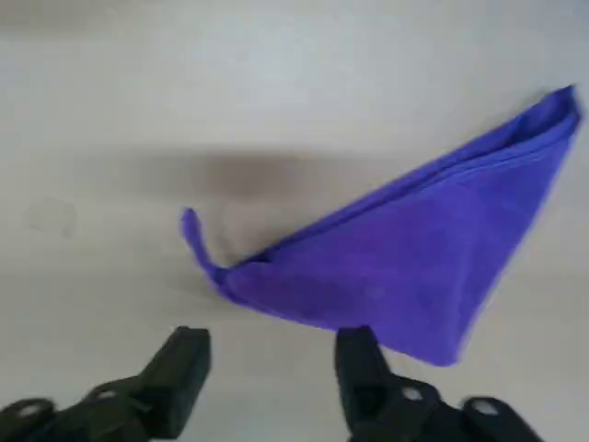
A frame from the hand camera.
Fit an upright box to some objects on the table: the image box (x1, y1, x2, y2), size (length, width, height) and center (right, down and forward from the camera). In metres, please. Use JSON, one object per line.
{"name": "purple cloth", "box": [182, 87, 582, 366], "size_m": [0.256, 0.158, 0.027], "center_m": [0.074, 0.034, 0.242]}

